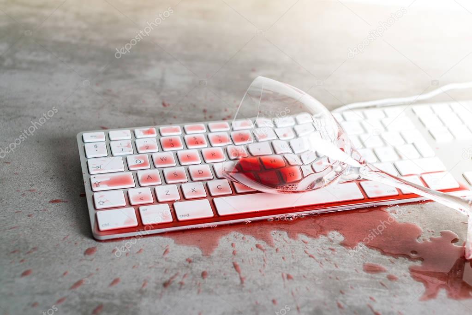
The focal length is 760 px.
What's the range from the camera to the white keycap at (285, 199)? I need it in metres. 0.550m.
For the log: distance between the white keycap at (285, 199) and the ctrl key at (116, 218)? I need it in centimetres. Somewhere around 12.3cm.
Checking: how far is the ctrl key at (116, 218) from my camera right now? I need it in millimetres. The ctrl key at (116, 218) sits about 516mm away.
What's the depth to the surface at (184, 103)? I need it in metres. It's 0.683m away.
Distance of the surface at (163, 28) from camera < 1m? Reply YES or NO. YES
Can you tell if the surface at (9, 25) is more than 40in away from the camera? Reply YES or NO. NO
